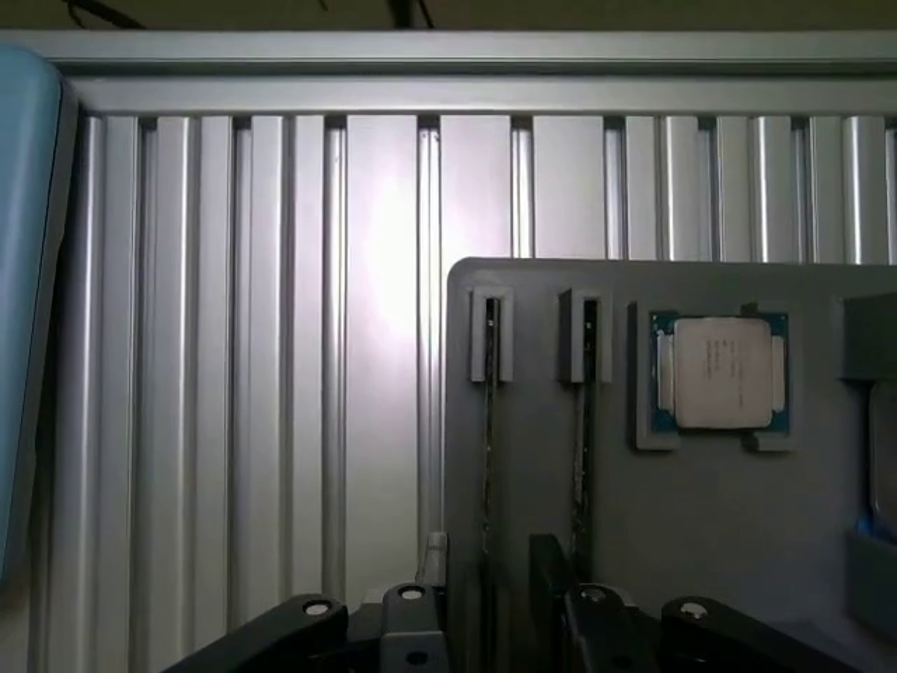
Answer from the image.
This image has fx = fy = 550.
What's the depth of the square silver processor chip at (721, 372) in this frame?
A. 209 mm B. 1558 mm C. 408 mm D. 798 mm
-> A. 209 mm
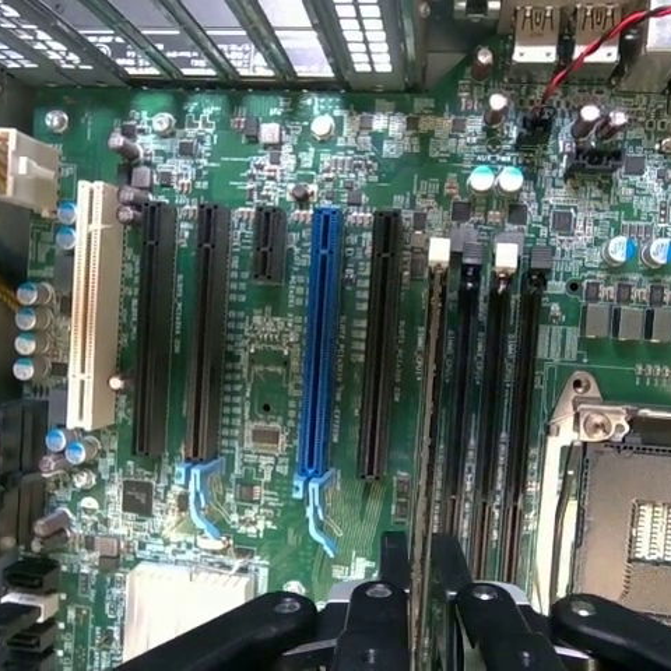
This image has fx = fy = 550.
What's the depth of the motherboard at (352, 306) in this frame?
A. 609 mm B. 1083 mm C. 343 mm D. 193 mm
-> D. 193 mm
